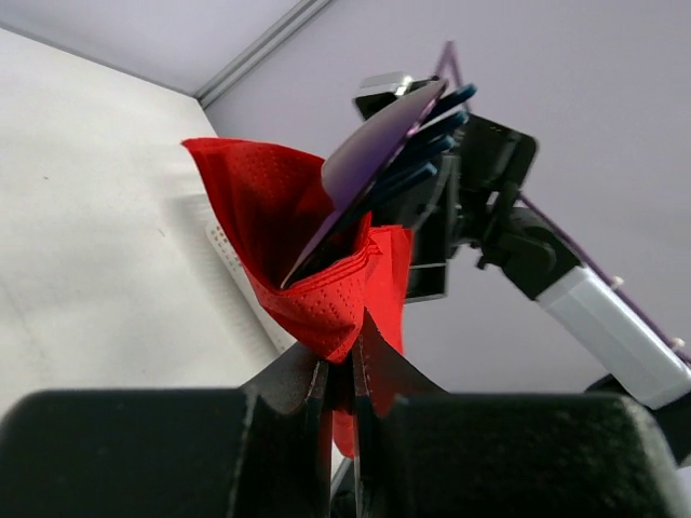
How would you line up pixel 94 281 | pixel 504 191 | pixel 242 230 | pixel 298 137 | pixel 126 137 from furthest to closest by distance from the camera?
pixel 298 137 > pixel 126 137 > pixel 94 281 > pixel 504 191 > pixel 242 230

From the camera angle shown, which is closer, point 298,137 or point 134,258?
point 134,258

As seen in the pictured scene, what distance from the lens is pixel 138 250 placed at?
0.51 metres

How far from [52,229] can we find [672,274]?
0.88 m

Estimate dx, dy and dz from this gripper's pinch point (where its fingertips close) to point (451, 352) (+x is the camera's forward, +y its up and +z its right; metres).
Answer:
(0.672, -0.151, 0.203)

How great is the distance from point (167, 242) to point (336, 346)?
524 mm

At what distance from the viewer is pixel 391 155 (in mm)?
94

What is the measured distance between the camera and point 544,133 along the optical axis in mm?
721

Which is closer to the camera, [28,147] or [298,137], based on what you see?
[28,147]

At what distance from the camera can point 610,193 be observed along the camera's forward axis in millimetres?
704

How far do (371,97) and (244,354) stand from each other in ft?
1.30

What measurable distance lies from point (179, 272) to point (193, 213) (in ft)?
0.42

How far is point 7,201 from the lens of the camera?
0.40m

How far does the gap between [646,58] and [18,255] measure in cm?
88.3

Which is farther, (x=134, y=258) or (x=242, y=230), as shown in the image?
(x=134, y=258)

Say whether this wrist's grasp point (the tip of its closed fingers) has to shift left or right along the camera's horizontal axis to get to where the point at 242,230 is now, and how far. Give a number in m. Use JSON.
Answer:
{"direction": "left", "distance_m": 0.023}

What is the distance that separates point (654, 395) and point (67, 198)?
0.64m

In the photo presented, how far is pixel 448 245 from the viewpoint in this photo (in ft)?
0.97

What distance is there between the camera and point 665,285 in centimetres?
69.7

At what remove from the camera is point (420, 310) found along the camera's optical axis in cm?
82.9

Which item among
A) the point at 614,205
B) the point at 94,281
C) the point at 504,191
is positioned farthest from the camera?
the point at 614,205

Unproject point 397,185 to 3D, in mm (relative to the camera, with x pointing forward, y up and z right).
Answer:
(100, 19, 12)

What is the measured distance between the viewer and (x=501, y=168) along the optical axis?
0.35 m

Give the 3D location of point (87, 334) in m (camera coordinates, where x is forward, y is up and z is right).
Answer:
(0.399, -0.065, -0.248)

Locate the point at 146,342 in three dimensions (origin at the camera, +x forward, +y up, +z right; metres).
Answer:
(0.451, -0.082, -0.216)

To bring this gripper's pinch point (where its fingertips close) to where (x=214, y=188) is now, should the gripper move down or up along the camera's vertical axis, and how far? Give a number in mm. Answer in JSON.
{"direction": "up", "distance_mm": 34}

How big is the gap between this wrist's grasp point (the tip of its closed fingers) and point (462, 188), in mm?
250
